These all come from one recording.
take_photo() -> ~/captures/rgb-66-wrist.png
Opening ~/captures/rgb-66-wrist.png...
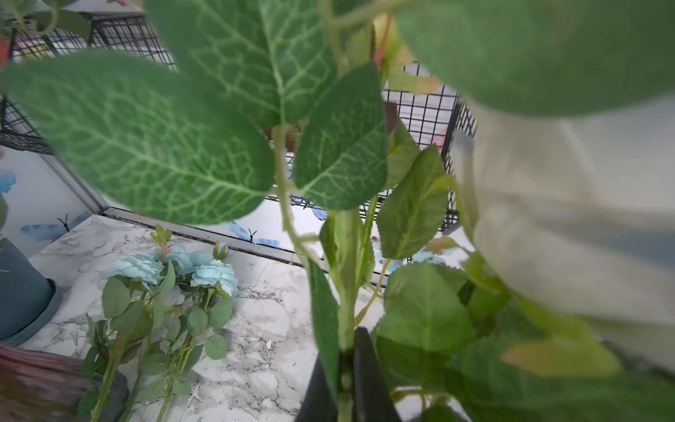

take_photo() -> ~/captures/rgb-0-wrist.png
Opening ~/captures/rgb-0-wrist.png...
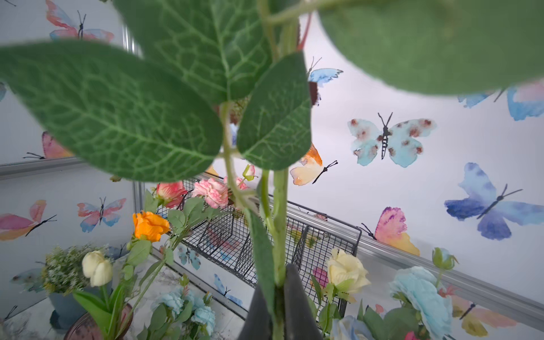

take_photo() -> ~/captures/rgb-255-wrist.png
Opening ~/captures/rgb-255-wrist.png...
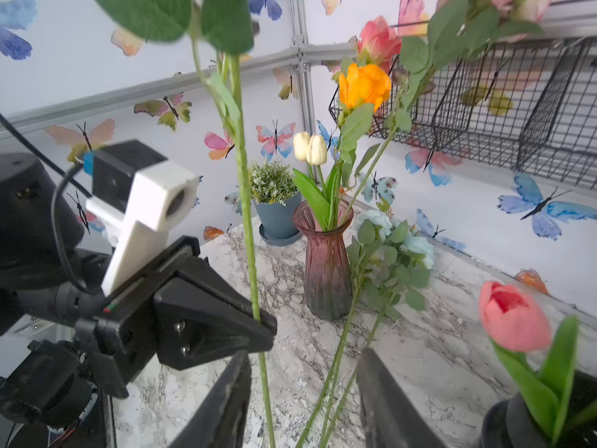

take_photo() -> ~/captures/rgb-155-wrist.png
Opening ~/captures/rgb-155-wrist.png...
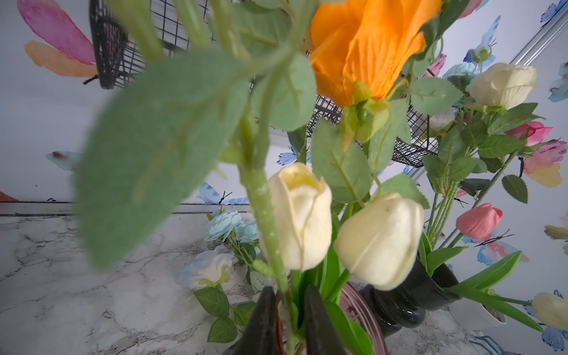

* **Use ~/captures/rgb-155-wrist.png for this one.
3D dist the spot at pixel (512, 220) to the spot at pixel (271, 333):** 0.87 m.
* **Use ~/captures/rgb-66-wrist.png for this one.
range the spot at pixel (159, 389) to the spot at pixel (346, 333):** 0.41 m.
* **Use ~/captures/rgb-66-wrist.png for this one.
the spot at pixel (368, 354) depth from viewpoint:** 0.08 m.
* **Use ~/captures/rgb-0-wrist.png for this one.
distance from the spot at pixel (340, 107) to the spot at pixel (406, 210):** 0.25 m.
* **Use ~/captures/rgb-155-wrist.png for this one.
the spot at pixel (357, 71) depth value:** 0.11 m.
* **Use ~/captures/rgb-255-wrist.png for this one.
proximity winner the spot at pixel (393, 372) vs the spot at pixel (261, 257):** The spot at pixel (393, 372).
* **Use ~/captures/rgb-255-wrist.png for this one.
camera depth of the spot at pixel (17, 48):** 0.44 m.
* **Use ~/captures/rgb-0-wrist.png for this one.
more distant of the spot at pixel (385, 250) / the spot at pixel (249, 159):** The spot at pixel (385, 250).
